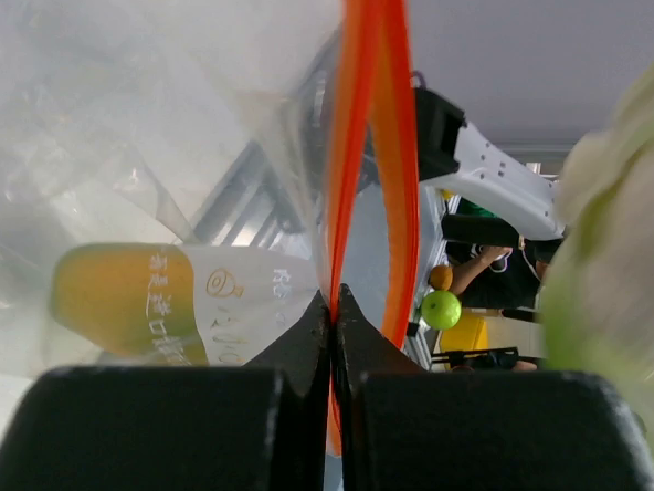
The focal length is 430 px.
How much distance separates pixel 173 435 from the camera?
0.032 metres

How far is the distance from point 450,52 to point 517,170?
315 mm

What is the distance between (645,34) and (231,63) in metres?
0.557

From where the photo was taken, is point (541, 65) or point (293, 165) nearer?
point (293, 165)

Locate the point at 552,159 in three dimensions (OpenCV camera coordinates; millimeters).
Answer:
(386, -146, 722)

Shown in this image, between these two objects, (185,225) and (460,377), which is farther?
(185,225)

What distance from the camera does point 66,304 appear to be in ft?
0.862

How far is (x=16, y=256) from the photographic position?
0.246 meters

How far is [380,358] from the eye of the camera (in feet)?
0.279

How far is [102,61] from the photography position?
0.907 ft

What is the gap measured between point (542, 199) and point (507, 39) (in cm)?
30.3

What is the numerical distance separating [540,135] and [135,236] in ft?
2.226

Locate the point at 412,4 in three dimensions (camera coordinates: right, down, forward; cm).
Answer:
(12.8, -35.9, 63.3)

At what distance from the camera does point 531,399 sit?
32 mm

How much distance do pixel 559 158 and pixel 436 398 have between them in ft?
2.626

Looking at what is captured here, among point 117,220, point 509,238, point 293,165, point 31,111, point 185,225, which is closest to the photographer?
point 31,111

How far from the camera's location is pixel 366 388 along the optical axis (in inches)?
1.53

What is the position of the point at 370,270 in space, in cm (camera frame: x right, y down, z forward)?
(6.6, 3.7, 65.3)

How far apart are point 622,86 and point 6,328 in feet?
2.541

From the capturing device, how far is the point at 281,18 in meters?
0.411

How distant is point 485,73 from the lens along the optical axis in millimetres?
677

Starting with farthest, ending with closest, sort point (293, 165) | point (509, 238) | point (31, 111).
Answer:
1. point (509, 238)
2. point (293, 165)
3. point (31, 111)

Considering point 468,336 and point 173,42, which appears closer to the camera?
point 173,42
